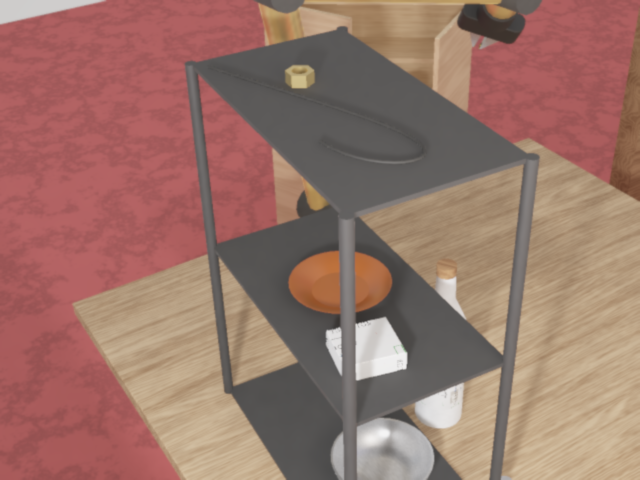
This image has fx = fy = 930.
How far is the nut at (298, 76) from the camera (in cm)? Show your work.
Physical span ≈ 3.5 cm
Opposite edges: (285, 76), (313, 76)
Span in pixels = 313 - 285 = 28 px
Distance from the camera = focal length · physical span / span in pixels = 930 · 3.5 / 28 = 116.2 cm
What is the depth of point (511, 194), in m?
2.082
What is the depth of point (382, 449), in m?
1.457
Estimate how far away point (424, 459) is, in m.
1.416
